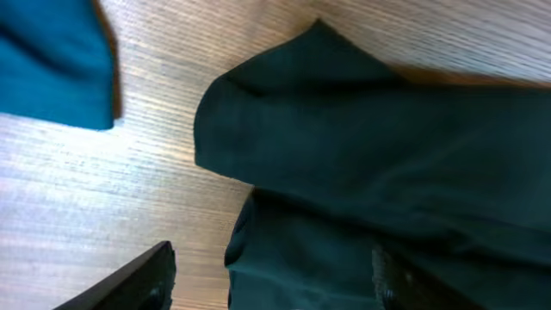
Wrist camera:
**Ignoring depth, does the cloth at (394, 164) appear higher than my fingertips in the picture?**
Yes.

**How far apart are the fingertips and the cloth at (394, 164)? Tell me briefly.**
The distance separating the cloth at (394, 164) from the fingertips is 0.099 m.

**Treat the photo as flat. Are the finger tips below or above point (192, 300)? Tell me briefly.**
The finger tips appear above point (192, 300) in the photo.

